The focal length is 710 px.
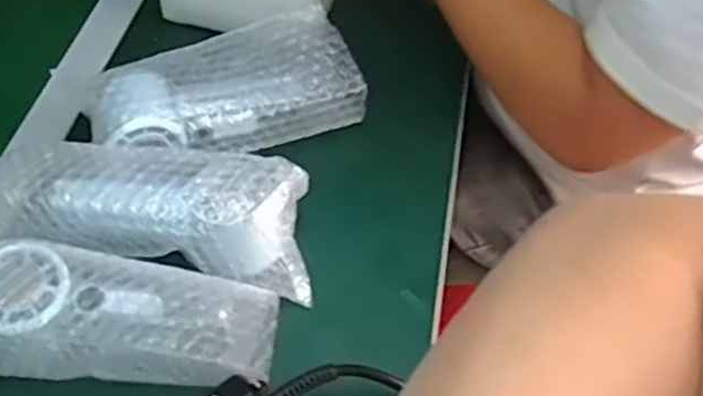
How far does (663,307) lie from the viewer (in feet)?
0.770

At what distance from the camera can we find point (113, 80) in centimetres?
48.1

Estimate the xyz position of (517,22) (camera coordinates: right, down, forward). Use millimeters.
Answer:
(119, -126, 518)

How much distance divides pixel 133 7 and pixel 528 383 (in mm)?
508

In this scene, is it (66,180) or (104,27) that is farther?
(104,27)

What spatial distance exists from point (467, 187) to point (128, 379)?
1.393 feet

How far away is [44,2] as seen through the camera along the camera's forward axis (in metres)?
0.895

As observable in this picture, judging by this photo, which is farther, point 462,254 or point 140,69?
point 462,254

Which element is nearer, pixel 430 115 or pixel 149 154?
pixel 149 154

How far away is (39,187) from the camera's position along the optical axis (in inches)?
16.14

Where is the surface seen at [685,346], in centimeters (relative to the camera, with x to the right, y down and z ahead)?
(10.3, 4.6, 23.1)

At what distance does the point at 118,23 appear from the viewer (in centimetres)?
59.6

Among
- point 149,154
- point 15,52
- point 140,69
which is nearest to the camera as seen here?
point 149,154

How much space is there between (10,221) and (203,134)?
5.54 inches

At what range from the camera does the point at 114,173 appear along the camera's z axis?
0.424m

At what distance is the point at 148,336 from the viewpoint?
360mm

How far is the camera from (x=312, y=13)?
21.32 inches

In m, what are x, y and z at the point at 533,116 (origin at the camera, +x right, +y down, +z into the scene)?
(0.132, -0.060, 0.529)

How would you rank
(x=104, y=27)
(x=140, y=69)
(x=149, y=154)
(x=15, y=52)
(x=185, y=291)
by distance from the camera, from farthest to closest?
(x=15, y=52) → (x=104, y=27) → (x=140, y=69) → (x=149, y=154) → (x=185, y=291)

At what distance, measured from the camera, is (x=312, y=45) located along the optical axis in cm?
52.1

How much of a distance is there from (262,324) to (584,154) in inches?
10.38

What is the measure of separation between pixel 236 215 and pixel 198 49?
16.5 centimetres

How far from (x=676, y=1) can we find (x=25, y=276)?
1.346ft
